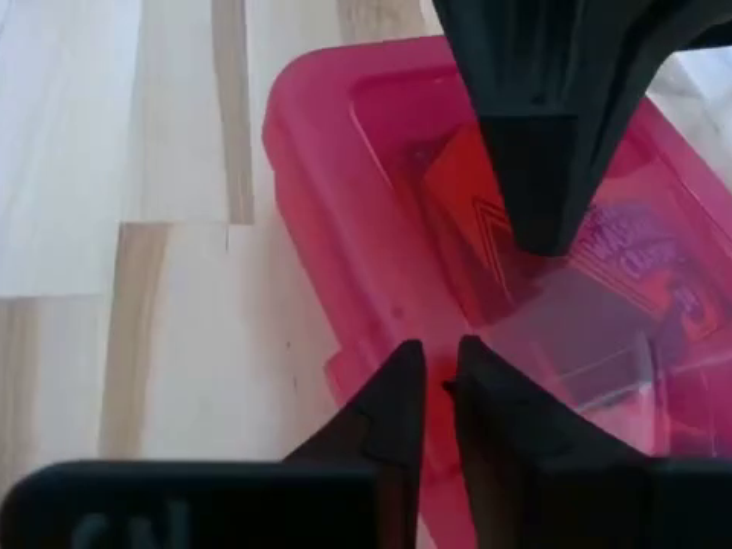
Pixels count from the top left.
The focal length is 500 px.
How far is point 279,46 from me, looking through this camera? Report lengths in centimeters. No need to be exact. Looking through the camera, point 279,46 is about 20cm away.
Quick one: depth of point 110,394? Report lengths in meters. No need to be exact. In this image, the depth of point 110,394 is roughly 0.13m.
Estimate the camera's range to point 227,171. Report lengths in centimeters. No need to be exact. The estimated depth of point 227,171 from the camera is 17cm.
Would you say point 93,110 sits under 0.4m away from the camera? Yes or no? yes
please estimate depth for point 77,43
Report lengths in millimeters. In this image, the depth of point 77,43 is roughly 184mm.
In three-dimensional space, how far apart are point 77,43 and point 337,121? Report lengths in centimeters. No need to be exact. Straight-line distance, point 77,43 to point 337,121: 11cm.
